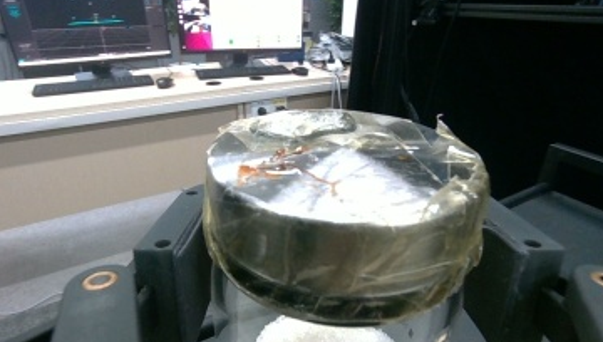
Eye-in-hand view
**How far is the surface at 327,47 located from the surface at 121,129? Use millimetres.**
approximately 1088 mm

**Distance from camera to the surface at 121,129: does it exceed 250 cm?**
no

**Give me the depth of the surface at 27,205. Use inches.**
approximately 49.4 in

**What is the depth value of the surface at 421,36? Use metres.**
approximately 1.255 m

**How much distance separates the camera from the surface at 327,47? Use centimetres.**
approximately 189.0 cm

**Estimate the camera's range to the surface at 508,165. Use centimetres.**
approximately 111.0 cm

